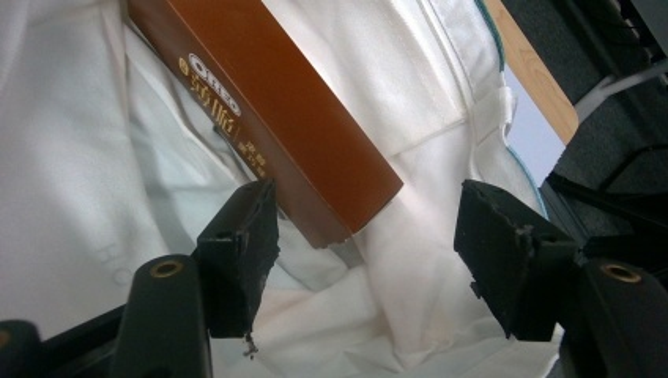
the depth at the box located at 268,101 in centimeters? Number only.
17.5
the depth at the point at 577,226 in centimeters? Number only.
126.3
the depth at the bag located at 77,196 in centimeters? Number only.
15.0
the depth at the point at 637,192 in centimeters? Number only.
140.0
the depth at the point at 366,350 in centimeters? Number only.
20.0
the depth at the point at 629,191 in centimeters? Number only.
138.4
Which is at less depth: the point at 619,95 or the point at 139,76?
point at 139,76
